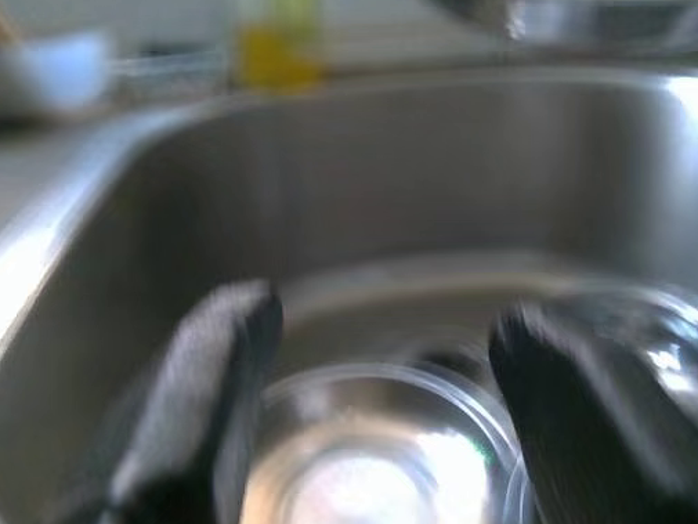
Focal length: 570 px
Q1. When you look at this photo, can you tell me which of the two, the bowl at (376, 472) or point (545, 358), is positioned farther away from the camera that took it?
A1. That would be the bowl at (376, 472).

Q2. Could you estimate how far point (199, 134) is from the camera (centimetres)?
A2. About 41.7 cm.

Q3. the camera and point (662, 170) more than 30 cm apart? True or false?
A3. true

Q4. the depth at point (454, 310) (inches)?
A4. Its depth is about 20.4 in.

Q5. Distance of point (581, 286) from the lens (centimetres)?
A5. It's 50.8 cm away.

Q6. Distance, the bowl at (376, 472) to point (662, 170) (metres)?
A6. Approximately 0.326 m.

